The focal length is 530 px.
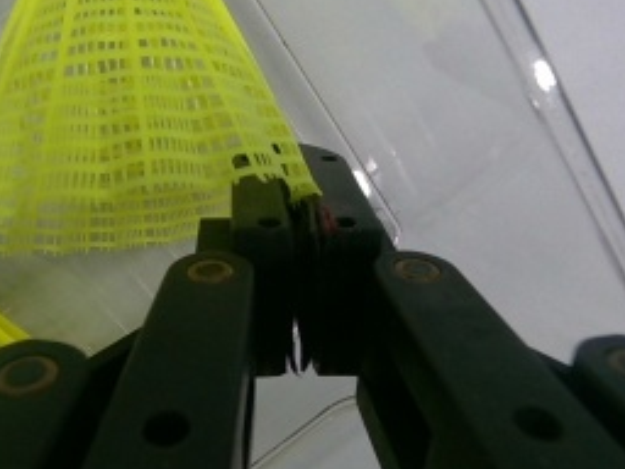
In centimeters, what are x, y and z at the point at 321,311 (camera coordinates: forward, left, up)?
(8.7, -0.1, -1.2)

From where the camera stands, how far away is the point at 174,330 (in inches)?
2.56

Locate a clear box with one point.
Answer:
(582, 199)

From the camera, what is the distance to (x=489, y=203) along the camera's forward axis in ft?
0.499

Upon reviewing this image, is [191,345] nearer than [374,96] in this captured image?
Yes

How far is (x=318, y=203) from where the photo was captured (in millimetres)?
93

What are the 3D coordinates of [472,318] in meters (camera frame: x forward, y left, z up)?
(0.071, -0.020, -0.011)

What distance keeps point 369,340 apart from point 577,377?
30 mm

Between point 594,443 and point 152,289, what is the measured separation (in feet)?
0.327

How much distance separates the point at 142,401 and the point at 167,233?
0.059 metres

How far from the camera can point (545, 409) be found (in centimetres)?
5.7

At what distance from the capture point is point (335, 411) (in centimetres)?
15.2

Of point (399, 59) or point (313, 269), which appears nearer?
point (313, 269)

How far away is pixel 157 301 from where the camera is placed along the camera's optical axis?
7.0 cm

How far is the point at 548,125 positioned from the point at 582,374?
0.341 feet

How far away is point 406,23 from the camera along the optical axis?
0.436 feet

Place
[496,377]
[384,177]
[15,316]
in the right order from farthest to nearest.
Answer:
[384,177]
[15,316]
[496,377]

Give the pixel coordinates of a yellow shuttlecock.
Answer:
[106,103]

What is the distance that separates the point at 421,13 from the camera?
133 millimetres
